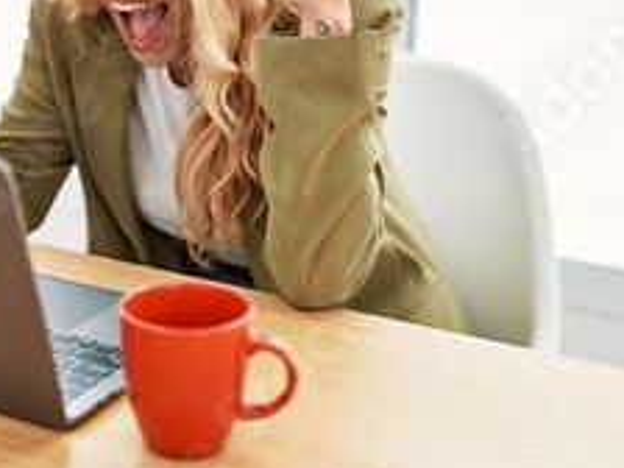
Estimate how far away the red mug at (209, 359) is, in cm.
84.9
